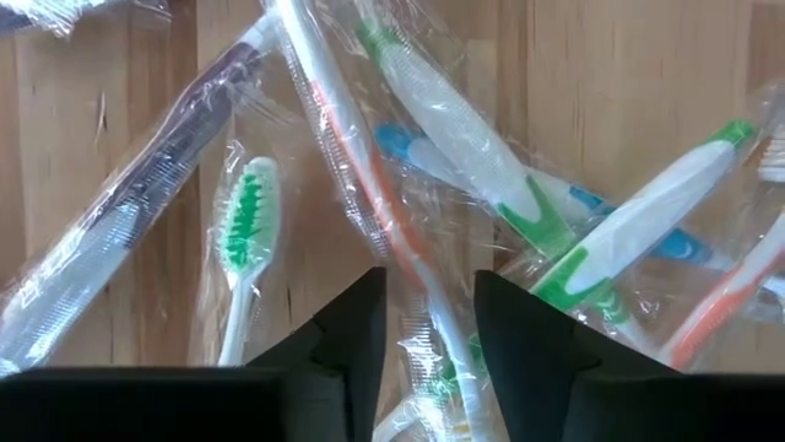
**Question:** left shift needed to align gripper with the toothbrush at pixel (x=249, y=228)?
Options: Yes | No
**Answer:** Yes

